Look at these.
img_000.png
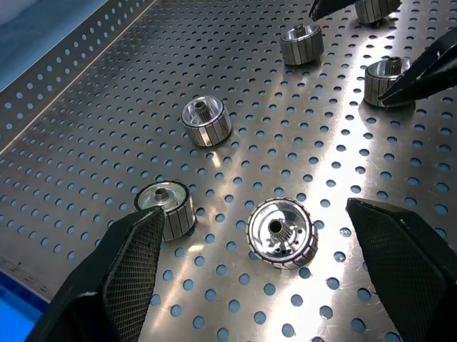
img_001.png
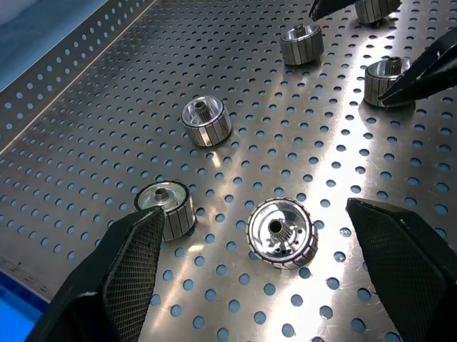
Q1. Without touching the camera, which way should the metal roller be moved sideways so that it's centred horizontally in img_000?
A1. left

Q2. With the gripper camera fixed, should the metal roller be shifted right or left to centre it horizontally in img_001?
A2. left

